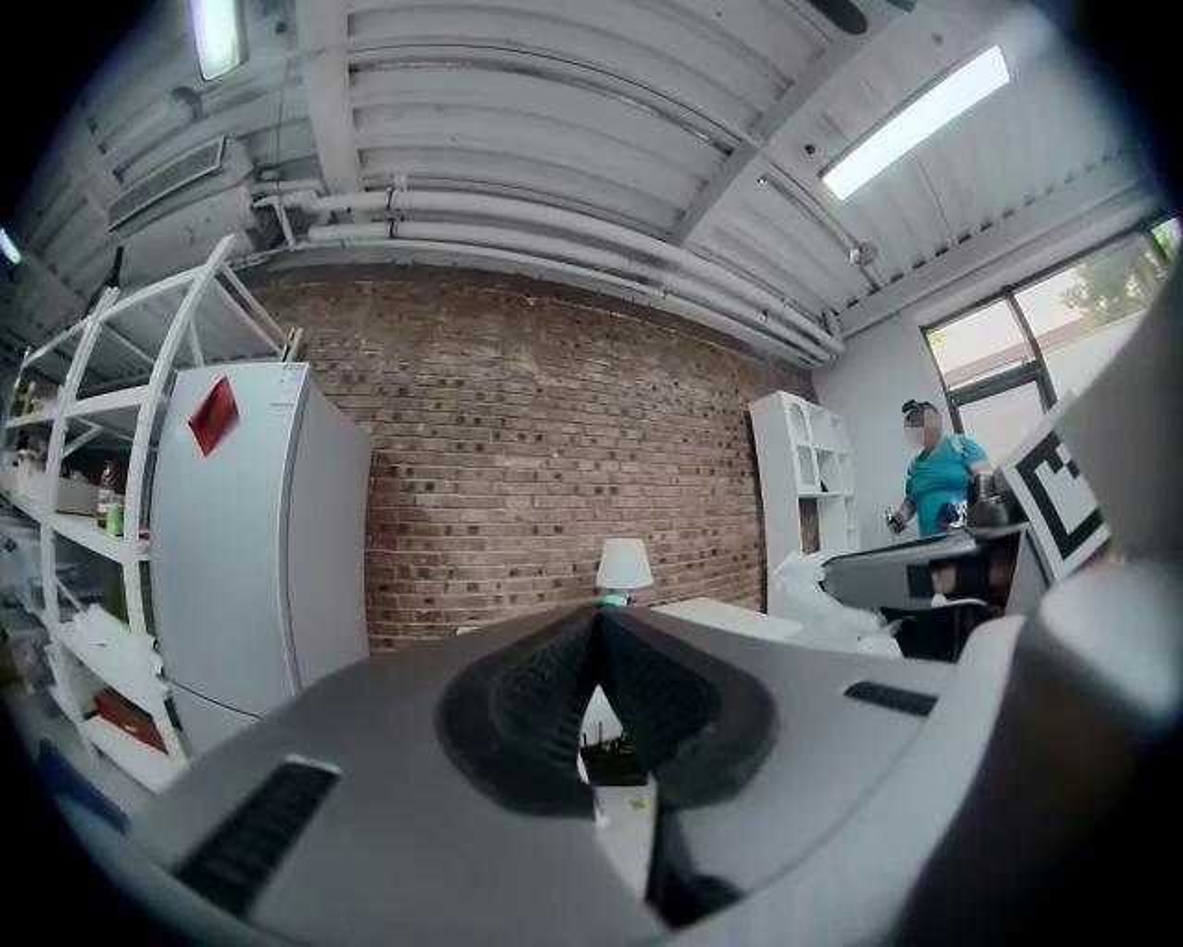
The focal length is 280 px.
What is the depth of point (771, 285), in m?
1.783
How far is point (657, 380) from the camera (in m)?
1.536
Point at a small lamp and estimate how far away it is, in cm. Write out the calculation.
Location: (621, 563)
Opposite edges: (599, 571), (649, 571)
Apparent span = 649 − 599 = 50 px
Physical span ≈ 17.8 cm
Depth = focal length × physical span / apparent span = 280 × 17.8 / 50 = 99.7 cm
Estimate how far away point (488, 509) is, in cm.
109.4
